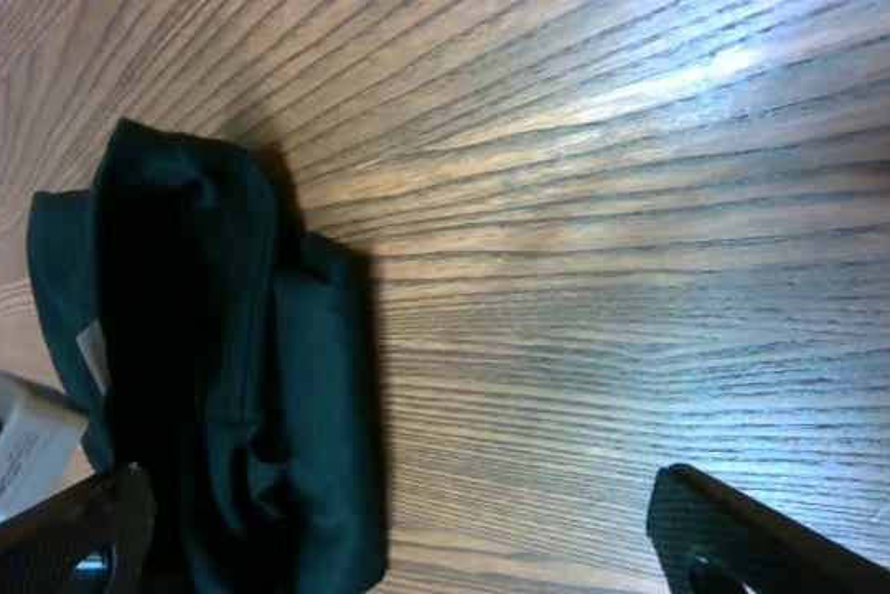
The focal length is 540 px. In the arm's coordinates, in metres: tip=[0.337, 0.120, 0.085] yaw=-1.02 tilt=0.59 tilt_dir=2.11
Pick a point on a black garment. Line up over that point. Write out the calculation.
Black garment: at (220, 296)
Going straight down, the gripper lands at: (572, 302)
Gap right in the picture ≈ -0.138 m
Gap up in the picture ≈ -0.023 m
Picture right, in the arm's axes = (cos(yaw), sin(yaw)) = (cos(-1.02), sin(-1.02)) = (0.523, -0.852)
Picture up, in the arm's axes = (-sin(yaw), cos(yaw)) = (0.852, 0.523)
Move = gap right × picture right + gap up × picture up = -0.138 × (0.523, -0.852) + (-0.023) × (0.852, 0.523) = (-0.092, 0.106) m
Target = tip + move = (0.337, 0.120) + (-0.092, 0.106) = (0.245, 0.226) m
Length of the move = √((-0.092)² + 0.106²) = 0.140 m
Lined up to begin with (within 0.02 m)? 0.140 ≥ 0.02, so no
